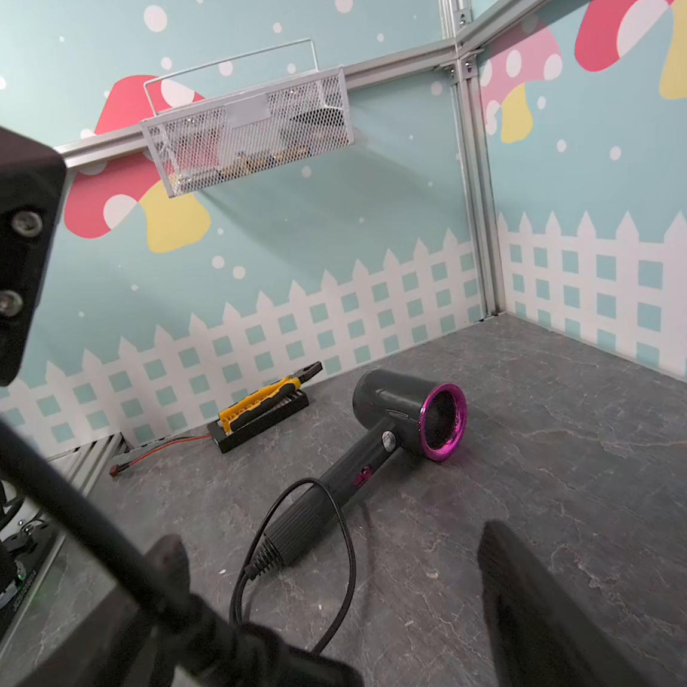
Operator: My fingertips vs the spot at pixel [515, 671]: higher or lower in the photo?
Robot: In the photo, the fingertips appear higher than the spot at pixel [515, 671].
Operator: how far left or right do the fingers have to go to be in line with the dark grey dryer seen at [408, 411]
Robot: Roughly 8.1 centimeters right for the dark grey dryer seen at [408, 411].
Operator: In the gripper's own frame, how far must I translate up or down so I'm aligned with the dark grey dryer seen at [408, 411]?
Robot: In gripper coordinates, the vertical correction needed to align with the dark grey dryer seen at [408, 411] is 15.7 centimeters down.
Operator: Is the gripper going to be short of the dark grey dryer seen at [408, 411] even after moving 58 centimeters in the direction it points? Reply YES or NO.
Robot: NO.
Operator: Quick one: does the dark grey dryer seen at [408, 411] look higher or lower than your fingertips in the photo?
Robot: In the photo, the dark grey dryer seen at [408, 411] appears higher than the fingertips.
